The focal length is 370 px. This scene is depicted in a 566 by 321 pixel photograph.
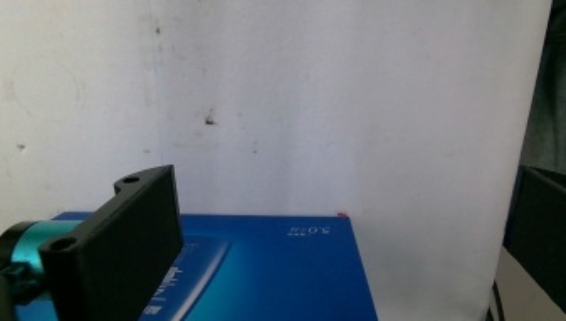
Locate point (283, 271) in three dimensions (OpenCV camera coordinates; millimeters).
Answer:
(0, 71, 232)

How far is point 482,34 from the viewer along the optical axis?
0.895 ft

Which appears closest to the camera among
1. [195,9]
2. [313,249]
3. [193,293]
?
[193,293]

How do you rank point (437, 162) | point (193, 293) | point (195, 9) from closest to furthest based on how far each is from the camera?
point (193, 293) → point (195, 9) → point (437, 162)

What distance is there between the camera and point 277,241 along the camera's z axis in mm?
274

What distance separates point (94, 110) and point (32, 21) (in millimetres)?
75

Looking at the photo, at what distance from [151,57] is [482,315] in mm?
380

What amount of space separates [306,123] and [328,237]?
93 millimetres

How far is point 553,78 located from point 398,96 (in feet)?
0.80

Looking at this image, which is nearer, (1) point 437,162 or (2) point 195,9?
(2) point 195,9

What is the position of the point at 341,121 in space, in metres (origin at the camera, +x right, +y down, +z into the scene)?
(0.048, -0.031, 0.296)

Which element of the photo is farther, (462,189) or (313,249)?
(462,189)

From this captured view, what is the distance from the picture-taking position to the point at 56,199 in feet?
1.08

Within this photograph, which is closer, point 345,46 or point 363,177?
point 345,46

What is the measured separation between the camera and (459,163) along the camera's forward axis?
0.986 feet

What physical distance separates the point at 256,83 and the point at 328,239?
0.13 m

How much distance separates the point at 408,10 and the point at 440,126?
0.10 m

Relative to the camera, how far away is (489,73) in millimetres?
280

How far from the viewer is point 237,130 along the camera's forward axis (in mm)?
303

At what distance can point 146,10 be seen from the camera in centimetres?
28.3

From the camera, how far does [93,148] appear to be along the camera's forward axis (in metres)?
0.31

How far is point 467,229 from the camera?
316 millimetres

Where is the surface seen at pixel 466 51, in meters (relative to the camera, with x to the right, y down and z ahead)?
(0.143, -0.085, 0.277)
